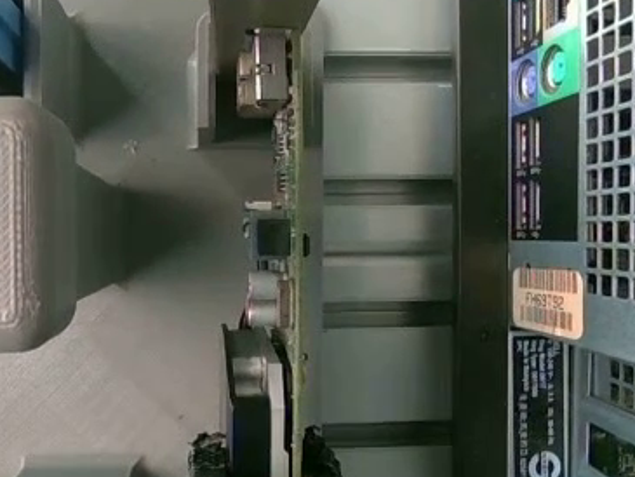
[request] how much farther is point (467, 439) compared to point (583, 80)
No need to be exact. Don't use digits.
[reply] Four centimetres
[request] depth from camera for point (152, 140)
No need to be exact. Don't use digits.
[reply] Twenty-one centimetres
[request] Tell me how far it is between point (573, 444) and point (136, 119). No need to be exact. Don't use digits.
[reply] Seventeen centimetres
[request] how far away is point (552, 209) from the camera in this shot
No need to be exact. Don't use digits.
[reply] Nineteen centimetres
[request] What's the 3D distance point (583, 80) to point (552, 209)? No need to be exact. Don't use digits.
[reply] Three centimetres
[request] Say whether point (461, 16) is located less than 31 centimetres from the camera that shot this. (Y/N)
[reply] Y
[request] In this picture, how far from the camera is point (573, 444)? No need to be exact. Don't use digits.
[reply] Twenty-two centimetres
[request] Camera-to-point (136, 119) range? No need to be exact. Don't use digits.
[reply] Twenty-one centimetres
